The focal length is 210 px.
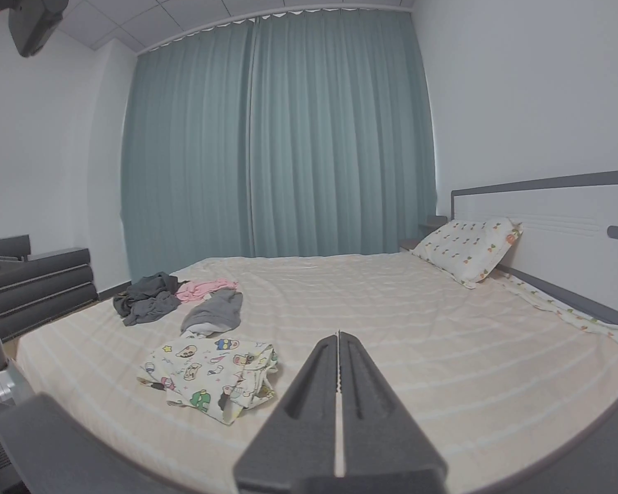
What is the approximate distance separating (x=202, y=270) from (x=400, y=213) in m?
1.64

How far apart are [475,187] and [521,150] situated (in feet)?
1.48

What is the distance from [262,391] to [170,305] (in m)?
0.59

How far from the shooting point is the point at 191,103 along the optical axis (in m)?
1.77

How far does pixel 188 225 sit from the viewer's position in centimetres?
200.8

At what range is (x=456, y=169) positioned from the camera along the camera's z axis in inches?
50.33

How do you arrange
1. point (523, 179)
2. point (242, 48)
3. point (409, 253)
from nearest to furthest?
point (523, 179), point (409, 253), point (242, 48)

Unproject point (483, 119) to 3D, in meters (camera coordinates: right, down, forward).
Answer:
(1.002, -0.727, 0.860)

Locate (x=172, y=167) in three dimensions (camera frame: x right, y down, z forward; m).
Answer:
(-1.418, -0.778, 1.925)

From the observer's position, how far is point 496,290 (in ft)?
2.19

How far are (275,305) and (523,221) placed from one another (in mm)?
1147

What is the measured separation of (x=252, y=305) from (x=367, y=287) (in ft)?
1.59

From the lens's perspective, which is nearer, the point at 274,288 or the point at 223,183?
the point at 274,288

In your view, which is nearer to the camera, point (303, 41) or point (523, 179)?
point (523, 179)

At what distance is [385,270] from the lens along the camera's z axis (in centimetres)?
112.0

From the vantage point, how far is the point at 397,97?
1550 mm

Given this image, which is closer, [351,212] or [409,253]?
[409,253]

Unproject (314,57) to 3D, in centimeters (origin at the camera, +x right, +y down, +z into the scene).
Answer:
(0.7, -175.9, 156.0)

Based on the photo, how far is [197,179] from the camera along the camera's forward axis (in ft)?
6.27

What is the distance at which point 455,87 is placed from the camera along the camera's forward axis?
3.441 ft

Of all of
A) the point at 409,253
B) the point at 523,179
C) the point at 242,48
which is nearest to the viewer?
the point at 523,179

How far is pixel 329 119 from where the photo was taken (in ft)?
5.47

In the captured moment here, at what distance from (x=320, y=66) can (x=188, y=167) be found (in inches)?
63.05
